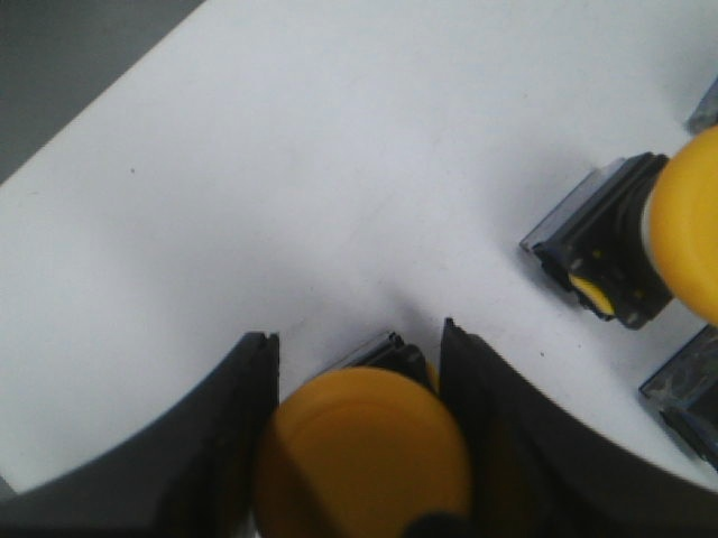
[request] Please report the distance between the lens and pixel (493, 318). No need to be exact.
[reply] approx. 7 in
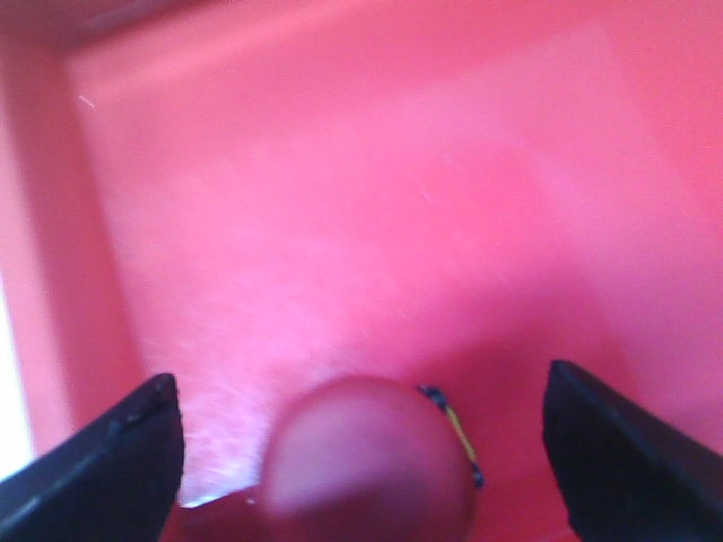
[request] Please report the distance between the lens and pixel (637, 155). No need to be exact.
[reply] approx. 7 in
